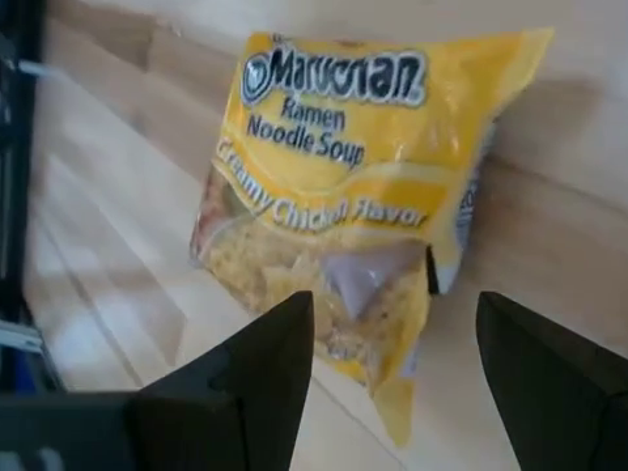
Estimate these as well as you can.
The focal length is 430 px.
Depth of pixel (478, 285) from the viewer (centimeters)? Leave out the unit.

14.1

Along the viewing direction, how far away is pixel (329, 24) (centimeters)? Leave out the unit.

18.7

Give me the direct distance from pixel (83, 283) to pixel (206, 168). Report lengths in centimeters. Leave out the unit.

25.6

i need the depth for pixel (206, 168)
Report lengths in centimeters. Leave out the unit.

26.6

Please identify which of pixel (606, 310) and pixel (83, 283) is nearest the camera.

pixel (606, 310)

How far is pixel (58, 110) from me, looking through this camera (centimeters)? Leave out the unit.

47.9

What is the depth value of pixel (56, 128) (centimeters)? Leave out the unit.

48.5

